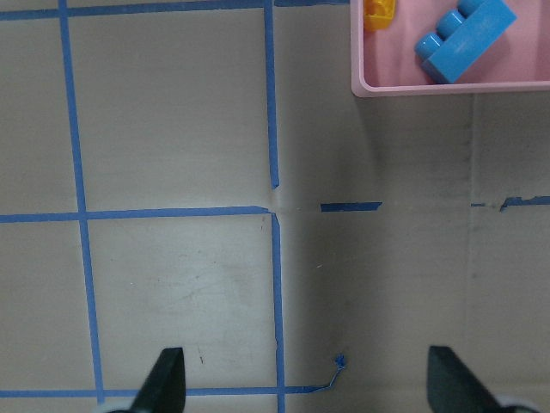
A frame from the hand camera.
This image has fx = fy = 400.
Q1. What's the distance to the spot at [207, 380] from the camera position?
A. 25.4 cm
B. 52.2 cm
C. 12.3 cm
A1. B

Q2. Find the depth of the spot at [388, 374].
A. 89.0 cm
B. 51.5 cm
A2. B

Q3. Estimate the distance that separates the spot at [27, 57] and the spot at [436, 152].
A. 102.2 cm
B. 50.0 cm
C. 209.1 cm
D. 427.8 cm
A3. B

Q4. More than 84 cm between the camera and the spot at [412, 32]?
A. No
B. Yes
A4. A

Q5. Based on this photo, what's the distance between the spot at [269, 102] and the spot at [388, 374]?
A. 55.0 cm
B. 25.6 cm
C. 80.6 cm
D. 37.5 cm
A5. D

Q6. How far from the camera would you say the spot at [269, 102] is?
A. 47.2 cm
B. 102.2 cm
A6. A

Q7. How far does the camera sit from the spot at [527, 67]?
A. 45.7 cm
B. 17.9 cm
C. 28.6 cm
D. 11.2 cm
A7. A

Q8. What distance is the spot at [27, 57] from the camera at?
A. 338.5 cm
B. 47.1 cm
C. 175.5 cm
D. 90.9 cm
A8. B

